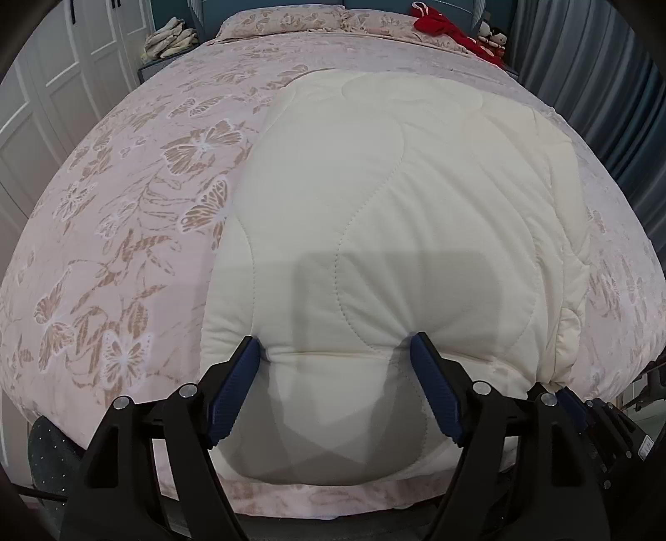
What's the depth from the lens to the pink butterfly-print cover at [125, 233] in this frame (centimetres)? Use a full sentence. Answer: The camera sees the pink butterfly-print cover at [125, 233] at a depth of 22.4cm.
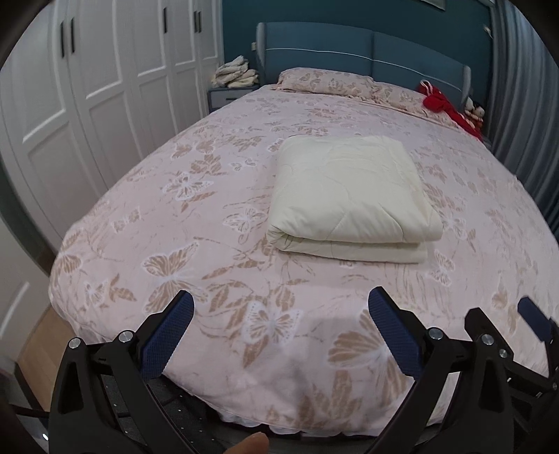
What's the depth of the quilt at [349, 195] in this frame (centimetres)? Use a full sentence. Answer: The camera sees the quilt at [349, 195] at a depth of 26.5cm.
